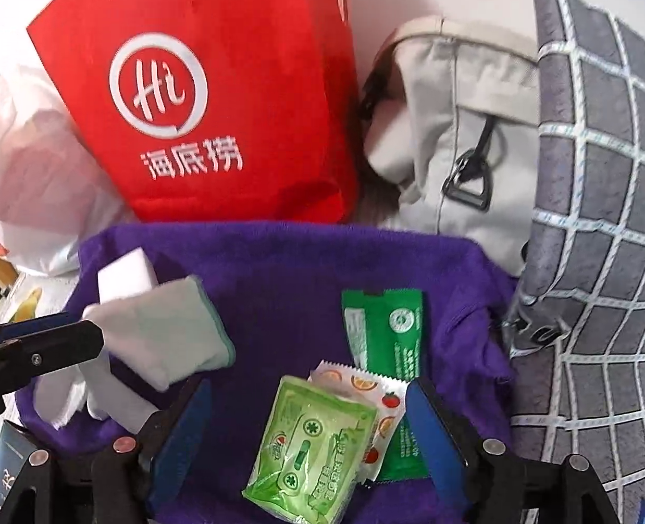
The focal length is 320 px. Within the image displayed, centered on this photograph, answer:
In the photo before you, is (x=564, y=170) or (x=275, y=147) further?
(x=275, y=147)

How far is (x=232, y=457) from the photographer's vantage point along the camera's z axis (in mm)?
161

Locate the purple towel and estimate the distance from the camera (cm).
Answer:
[282,276], 24.0 cm

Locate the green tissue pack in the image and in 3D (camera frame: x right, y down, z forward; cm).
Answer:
(313,459), at (-0.3, 9.3, 13.2)

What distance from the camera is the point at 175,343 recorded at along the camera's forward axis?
0.562ft

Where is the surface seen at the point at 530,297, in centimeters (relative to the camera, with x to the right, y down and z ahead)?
(10.8, 1.5, 14.1)

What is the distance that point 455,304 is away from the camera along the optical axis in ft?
0.608

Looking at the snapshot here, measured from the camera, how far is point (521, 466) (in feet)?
0.181

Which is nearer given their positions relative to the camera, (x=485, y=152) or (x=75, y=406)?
(x=75, y=406)

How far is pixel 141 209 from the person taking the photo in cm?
28.6

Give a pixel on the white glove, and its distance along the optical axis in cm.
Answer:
(168, 328), 17.4 cm

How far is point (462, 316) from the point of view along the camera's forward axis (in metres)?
0.176

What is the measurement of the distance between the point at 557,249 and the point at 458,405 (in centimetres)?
9.7

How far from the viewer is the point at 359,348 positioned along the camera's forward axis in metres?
0.194

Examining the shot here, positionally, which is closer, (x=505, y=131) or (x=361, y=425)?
(x=361, y=425)

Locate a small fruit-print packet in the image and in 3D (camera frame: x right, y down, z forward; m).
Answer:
(381, 396), at (0.034, 0.075, 0.167)

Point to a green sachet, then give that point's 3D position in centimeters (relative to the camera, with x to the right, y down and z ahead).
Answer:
(386,334), at (4.1, 4.5, 19.8)

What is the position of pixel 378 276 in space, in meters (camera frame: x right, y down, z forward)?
(0.039, 0.010, 0.222)

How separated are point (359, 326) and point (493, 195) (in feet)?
0.406

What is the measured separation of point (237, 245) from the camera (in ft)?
0.812

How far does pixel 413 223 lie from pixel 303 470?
18.2cm

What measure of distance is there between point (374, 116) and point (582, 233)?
0.172 m
